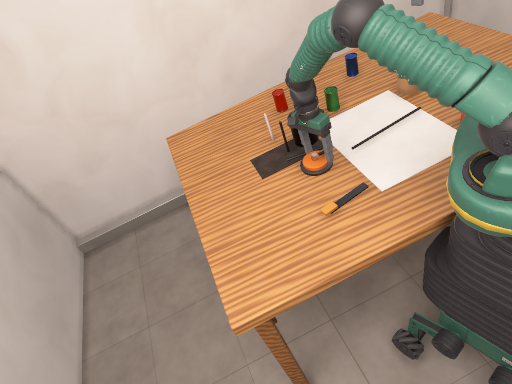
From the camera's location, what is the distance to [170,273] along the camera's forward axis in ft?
7.07

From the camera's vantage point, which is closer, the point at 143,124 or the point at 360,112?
the point at 360,112

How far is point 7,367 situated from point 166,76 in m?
1.62

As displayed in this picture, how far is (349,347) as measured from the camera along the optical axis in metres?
1.56

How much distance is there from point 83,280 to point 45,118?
107.8cm

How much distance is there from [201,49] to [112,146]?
0.82 metres

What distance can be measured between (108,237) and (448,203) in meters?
2.23

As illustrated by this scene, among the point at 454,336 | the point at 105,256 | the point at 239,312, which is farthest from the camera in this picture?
the point at 105,256

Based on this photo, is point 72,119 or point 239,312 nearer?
point 239,312

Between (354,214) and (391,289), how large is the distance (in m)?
0.81

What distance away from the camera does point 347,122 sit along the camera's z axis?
4.574 ft

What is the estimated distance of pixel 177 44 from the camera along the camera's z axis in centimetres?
197.0

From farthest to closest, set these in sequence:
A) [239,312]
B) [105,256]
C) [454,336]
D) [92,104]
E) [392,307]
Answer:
[105,256] → [92,104] → [392,307] → [454,336] → [239,312]

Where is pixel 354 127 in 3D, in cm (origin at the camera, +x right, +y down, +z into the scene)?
(38.6, -25.3, 136.0)

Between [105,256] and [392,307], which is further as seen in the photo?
[105,256]

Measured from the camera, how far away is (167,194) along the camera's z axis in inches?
100.52

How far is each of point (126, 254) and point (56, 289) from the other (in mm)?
483

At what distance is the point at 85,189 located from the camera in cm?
229.6

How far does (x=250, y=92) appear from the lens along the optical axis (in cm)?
230.7

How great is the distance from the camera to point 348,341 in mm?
1580

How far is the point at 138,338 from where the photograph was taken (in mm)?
1905

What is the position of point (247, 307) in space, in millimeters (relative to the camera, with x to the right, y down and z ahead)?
(-24, 320, 962)

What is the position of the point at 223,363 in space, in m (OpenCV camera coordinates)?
(-0.157, 0.829, 1.676)
